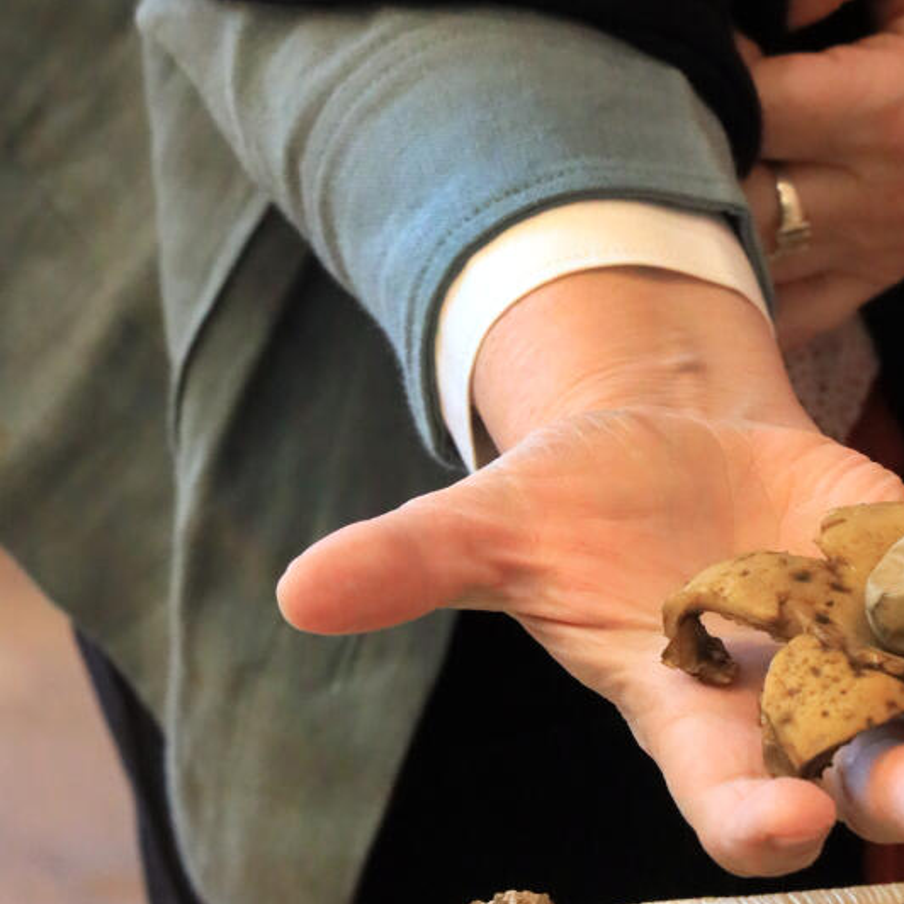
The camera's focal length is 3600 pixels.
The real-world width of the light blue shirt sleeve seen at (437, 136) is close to 16.2cm.
